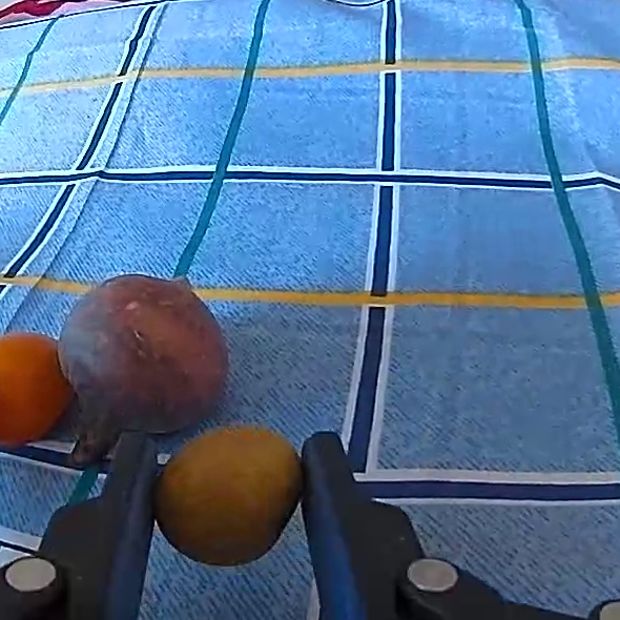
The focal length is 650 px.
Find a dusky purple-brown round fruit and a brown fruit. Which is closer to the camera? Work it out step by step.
Dusky purple-brown round fruit: pixel (142, 350), depth ≈ 17.0 cm
Brown fruit: pixel (229, 492), depth ≈ 10.8 cm
Depths: 10.8 < 17.0
Closer to the camera: brown fruit
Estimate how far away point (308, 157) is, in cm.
29.8
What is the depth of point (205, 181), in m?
0.30
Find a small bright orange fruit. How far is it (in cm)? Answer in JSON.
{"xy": [14, 384], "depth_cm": 18.6}
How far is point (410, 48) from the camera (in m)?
0.32
